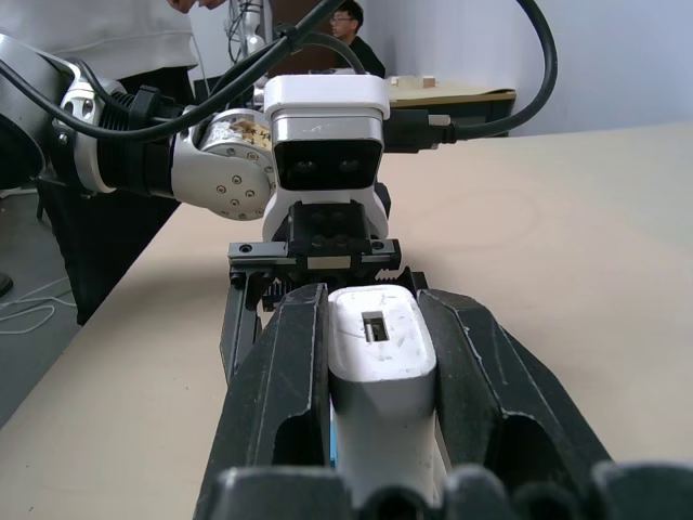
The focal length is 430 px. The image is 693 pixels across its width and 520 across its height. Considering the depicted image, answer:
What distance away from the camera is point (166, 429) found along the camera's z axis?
6.90 inches

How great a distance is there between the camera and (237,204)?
0.264m

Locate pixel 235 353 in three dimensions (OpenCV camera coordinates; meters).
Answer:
(-0.038, 0.034, 0.153)

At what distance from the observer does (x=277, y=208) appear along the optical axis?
0.207 m

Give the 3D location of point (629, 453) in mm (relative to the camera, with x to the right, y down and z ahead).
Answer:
(105, 71, 154)

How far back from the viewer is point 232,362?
0.150m

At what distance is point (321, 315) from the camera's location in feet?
0.260

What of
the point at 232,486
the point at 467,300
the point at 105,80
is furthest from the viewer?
the point at 105,80

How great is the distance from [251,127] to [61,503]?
0.201m

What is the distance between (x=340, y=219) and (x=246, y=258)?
0.047 metres

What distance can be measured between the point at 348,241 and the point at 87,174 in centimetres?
16.6

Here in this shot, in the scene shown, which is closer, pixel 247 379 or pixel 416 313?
pixel 247 379

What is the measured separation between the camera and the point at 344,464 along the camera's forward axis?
0.089 metres

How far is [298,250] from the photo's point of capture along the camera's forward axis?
0.179 metres

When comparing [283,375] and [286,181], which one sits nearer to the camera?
[283,375]

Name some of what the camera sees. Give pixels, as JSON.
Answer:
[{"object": "seated person", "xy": [349, 27]}]

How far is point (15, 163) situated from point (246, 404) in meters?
0.245

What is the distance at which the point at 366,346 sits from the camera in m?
0.085
